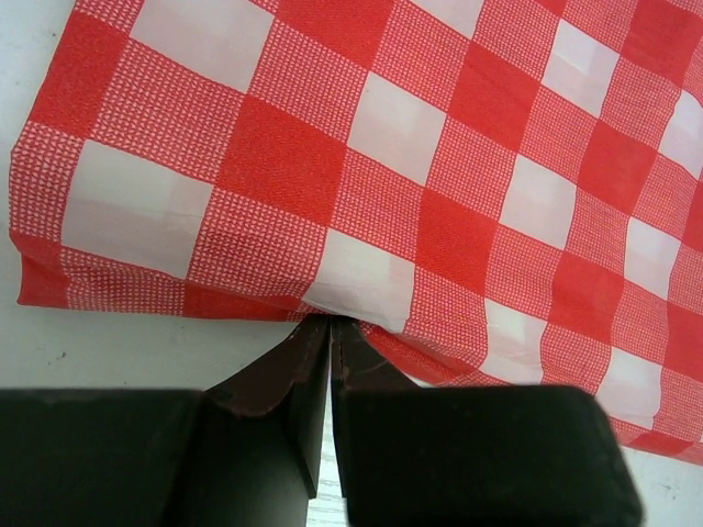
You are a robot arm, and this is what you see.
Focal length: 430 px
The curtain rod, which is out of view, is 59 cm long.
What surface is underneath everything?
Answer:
It is a plain white surface with a few small dark marks.
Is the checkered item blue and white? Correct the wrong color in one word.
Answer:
Red
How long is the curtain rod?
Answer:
The curtain rod is 59 cm long.
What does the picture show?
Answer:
A black two-fingered gripper is at the edge of a red and white checkered cloth lying on a white surface.
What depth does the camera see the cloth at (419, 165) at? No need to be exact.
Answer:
15cm.
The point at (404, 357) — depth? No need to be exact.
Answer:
15cm.
